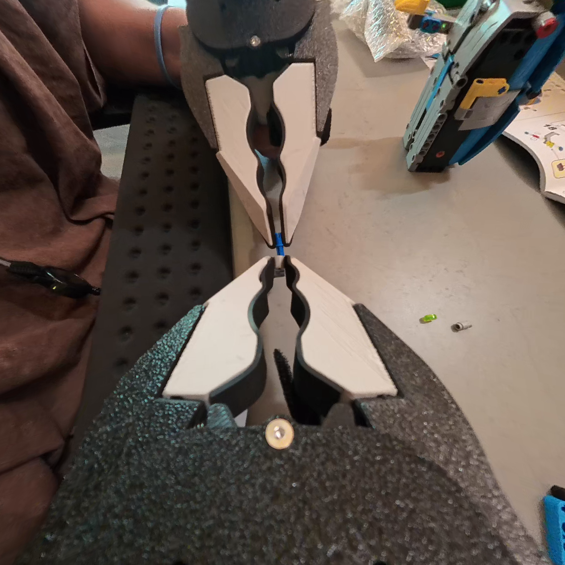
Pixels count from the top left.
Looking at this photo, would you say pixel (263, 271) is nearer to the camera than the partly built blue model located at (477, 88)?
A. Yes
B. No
A
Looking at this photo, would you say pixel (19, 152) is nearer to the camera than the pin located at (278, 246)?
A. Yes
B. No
B
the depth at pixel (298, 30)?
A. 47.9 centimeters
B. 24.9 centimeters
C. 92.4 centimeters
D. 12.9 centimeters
D
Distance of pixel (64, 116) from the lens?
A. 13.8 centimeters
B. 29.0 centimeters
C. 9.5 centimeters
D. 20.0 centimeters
D
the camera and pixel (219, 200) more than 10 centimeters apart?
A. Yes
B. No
A
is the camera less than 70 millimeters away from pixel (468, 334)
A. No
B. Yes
A
